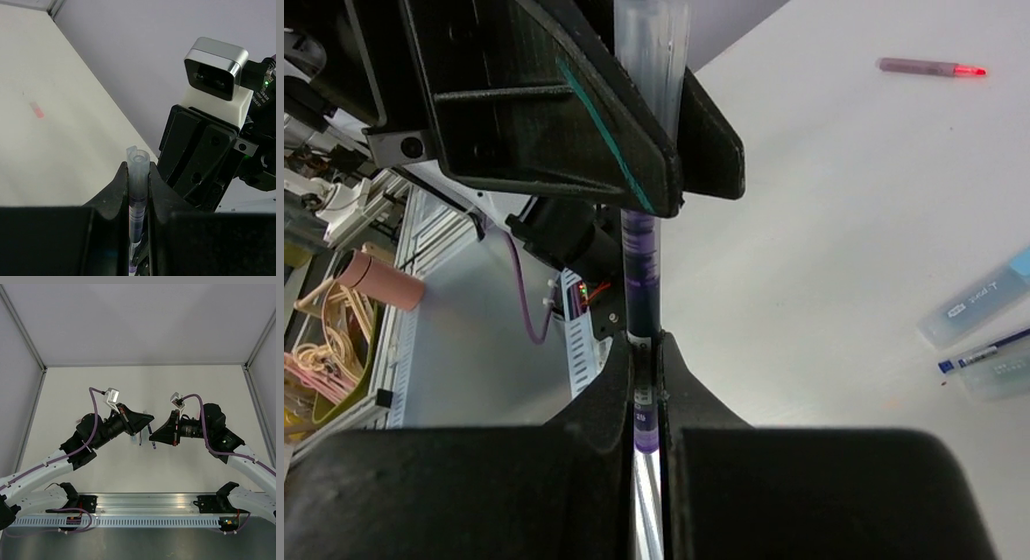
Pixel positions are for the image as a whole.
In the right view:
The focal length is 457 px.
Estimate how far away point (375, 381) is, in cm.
80.5
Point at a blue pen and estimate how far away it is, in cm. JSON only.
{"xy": [981, 356], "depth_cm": 31.5}
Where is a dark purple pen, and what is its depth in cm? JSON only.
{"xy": [639, 263], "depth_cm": 11.2}
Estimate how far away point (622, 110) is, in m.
0.085
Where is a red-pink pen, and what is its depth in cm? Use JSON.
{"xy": [931, 67], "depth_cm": 44.1}
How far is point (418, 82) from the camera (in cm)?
12.5
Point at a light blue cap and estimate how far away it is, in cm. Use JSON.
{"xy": [1021, 264], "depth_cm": 31.8}
